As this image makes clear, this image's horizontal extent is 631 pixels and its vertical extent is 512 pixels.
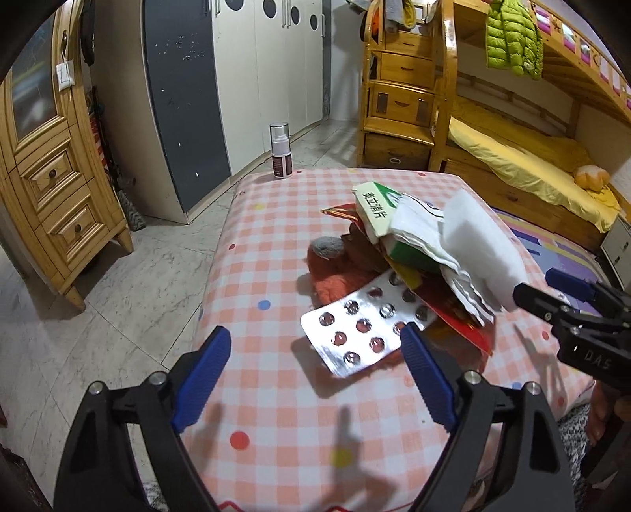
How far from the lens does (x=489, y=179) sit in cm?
105.5

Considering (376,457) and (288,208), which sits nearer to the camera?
(376,457)

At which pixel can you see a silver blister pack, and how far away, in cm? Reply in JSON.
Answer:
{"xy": [355, 335], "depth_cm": 17.0}

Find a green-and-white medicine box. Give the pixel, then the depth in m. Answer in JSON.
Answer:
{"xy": [375, 205], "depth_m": 0.194}

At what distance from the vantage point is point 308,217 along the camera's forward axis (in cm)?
31.4

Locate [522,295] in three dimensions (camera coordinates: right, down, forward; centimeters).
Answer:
(15.0, 2.1, 12.7)

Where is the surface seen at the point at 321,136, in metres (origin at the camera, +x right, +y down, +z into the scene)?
(0.061, -1.147, 1.920)

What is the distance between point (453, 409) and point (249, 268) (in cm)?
23.1

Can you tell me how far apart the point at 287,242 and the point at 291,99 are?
1755 millimetres

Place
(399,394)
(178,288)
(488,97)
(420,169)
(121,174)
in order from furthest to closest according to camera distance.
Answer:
(488,97) → (420,169) → (121,174) → (178,288) → (399,394)

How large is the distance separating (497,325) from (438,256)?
128mm

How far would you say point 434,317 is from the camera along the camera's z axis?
0.549ft

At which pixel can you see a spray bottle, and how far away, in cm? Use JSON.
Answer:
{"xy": [281, 150], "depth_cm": 36.7}

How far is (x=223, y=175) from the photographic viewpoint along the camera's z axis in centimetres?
115.2

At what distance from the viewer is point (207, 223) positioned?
1039 mm

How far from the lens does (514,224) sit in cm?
105.2

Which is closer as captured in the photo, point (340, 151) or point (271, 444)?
point (271, 444)

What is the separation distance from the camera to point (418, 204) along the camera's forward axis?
215mm

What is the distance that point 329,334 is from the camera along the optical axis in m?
0.170

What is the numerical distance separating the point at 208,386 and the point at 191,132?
1.100 metres
